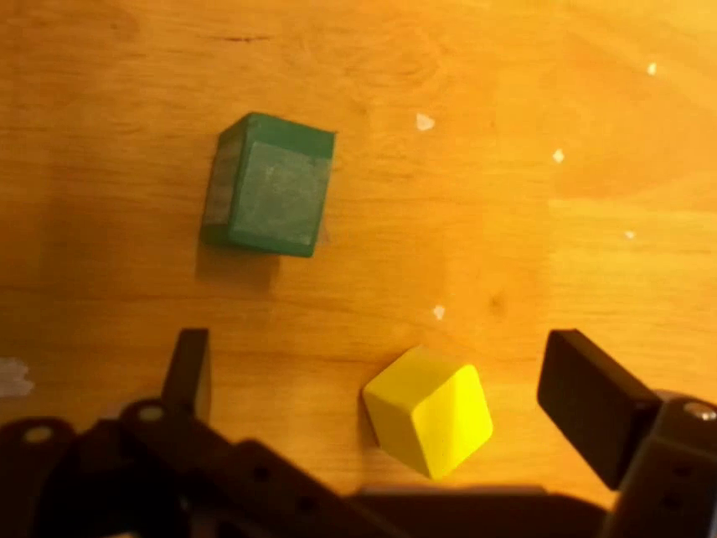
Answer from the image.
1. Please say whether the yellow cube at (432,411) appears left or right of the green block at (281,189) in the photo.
right
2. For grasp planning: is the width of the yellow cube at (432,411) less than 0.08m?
Yes.
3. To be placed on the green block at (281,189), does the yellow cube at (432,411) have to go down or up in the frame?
up
